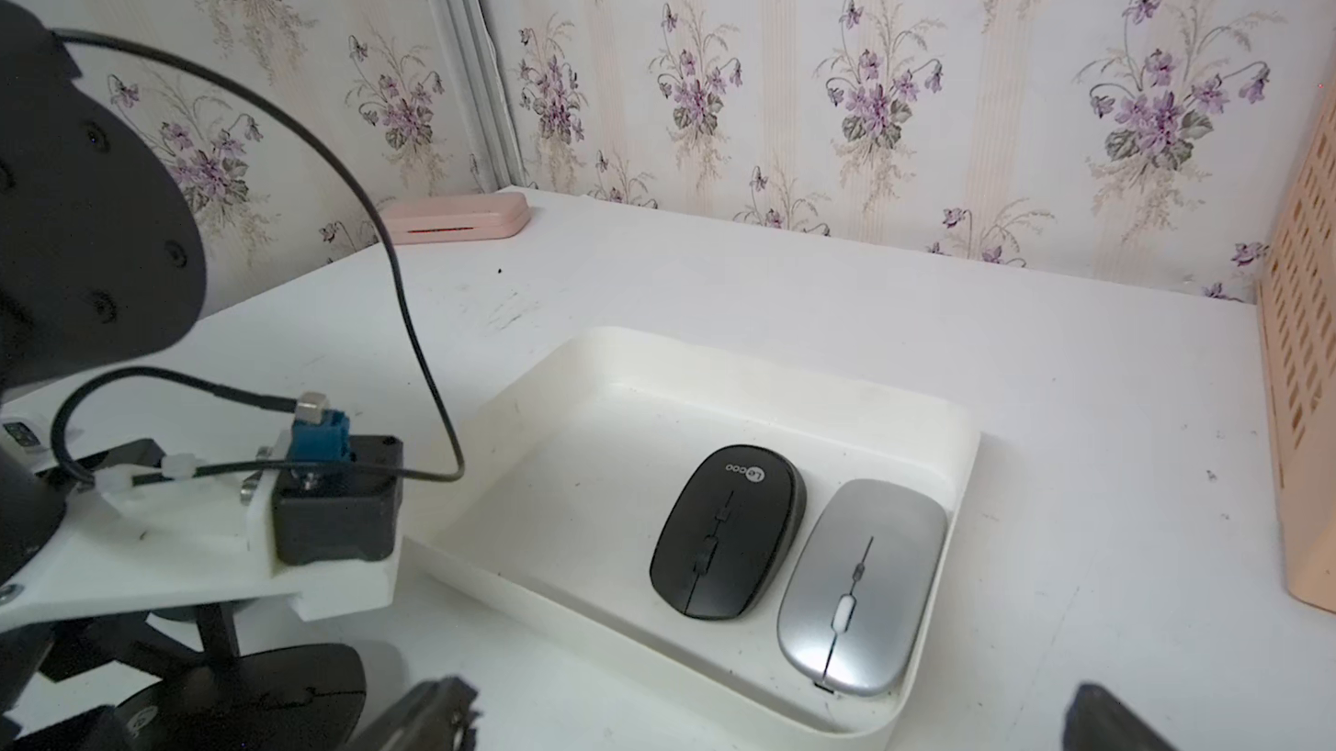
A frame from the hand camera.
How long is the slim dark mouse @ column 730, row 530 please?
I'd say 8.6 centimeters.
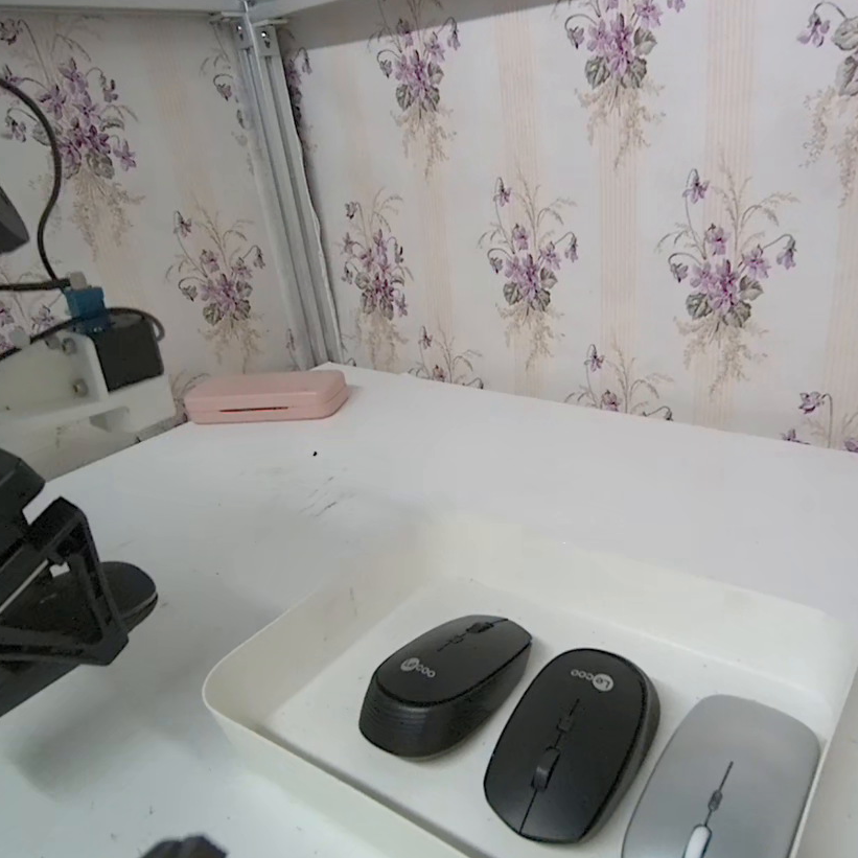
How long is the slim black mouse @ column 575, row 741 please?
I'd say 8.7 centimeters.
